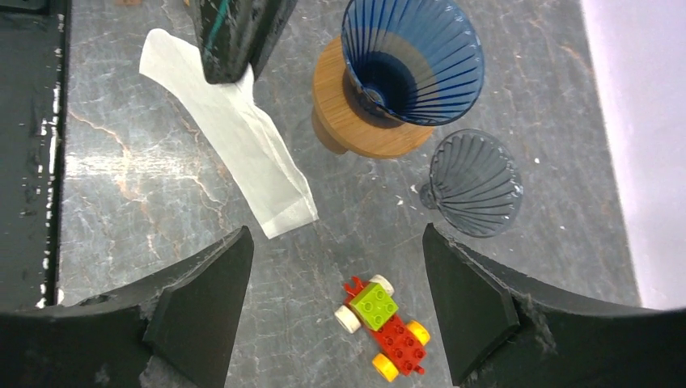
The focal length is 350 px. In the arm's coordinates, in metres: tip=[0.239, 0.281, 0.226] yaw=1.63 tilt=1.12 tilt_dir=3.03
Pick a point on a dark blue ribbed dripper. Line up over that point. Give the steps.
Dark blue ribbed dripper: at (412, 56)
Where the gripper would land: (270, 253)
Offset right in the image ≈ 0.077 m
Offset up in the image ≈ 0.137 m
Image right, in the arm's axes = (cos(yaw), sin(yaw)) = (cos(1.63), sin(1.63)) = (-0.059, 0.998)
Image up, in the arm's axes = (-sin(yaw), cos(yaw)) = (-0.998, -0.059)
Move = offset right × image right + offset up × image up = 0.077 × (-0.059, 0.998) + 0.137 × (-0.998, -0.059) = (-0.141, 0.069) m
New position = tip + move = (0.239, 0.281) + (-0.141, 0.069) = (0.098, 0.350) m
Length of the move = √((-0.141)² + 0.069²) = 0.157 m
Lined up to begin with (within 0.02 m)? 0.157 ≥ 0.02, so no
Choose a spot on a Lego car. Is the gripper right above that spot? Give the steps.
Lego car: at (384, 323)
Where the gripper would land: (270, 253)
Offset right in the image ≈ 0.111 m
Offset up in the image ≈ -0.069 m
Image right, in the arm's axes = (cos(yaw), sin(yaw)) = (cos(1.63), sin(1.63)) = (-0.059, 0.998)
Image up, in the arm's axes = (-sin(yaw), cos(yaw)) = (-0.998, -0.059)
Move = offset right × image right + offset up × image up = 0.111 × (-0.059, 0.998) + (-0.069) × (-0.998, -0.059) = (0.062, 0.115) m
New position = tip + move = (0.239, 0.281) + (0.062, 0.115) = (0.301, 0.396) m
Length of the move = √(0.062² + 0.115²) = 0.131 m
Lined up (within 0.02 m)? 0.131 ≥ 0.02, so no
